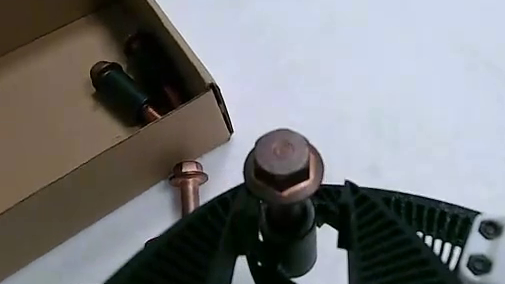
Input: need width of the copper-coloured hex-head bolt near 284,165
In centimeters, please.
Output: roughly 1.9 centimeters
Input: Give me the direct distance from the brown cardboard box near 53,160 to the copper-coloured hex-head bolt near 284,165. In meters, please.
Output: roughly 0.215 meters
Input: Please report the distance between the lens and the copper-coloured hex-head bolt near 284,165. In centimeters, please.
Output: roughly 10.7 centimeters
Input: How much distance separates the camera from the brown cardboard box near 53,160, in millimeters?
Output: roughly 270 millimeters
